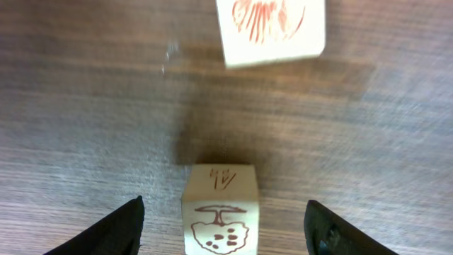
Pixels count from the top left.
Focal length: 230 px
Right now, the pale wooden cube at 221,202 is 1.1 centimetres from the gripper tips.
